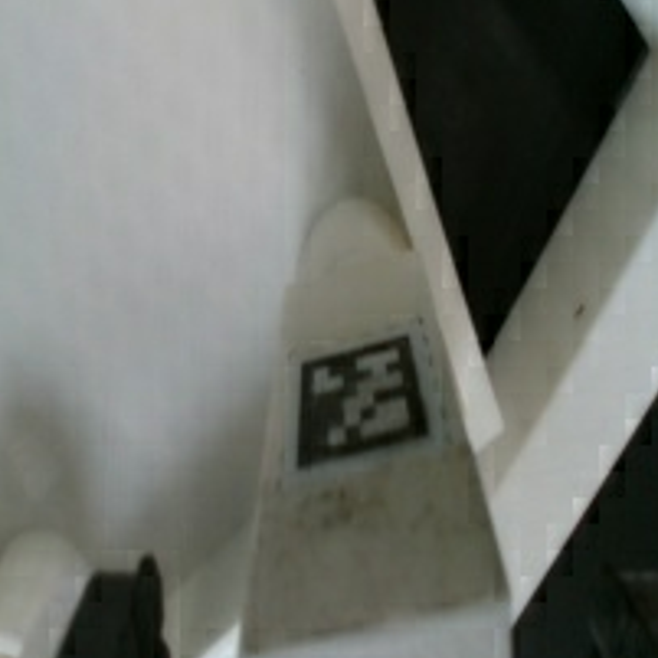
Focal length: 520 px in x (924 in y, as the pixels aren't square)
How far away does pixel (653, 551) sit from the point where this was shot? 16.9 centimeters.
How far is pixel (515, 175) from where the picture was taken? 13.7 centimeters.
By how much does the camera's distance to pixel (37, 440) exceed its distance to pixel (656, 171)? 4.2 centimeters.
Please identify which of pixel (613, 24) and pixel (639, 469) is nearest the camera. Pixel (613, 24).
From where this photo was taken, how far away is pixel (171, 420)? 15.7 centimeters.
Distance between pixel (613, 24) and pixel (515, 175) please 3.0 centimeters.
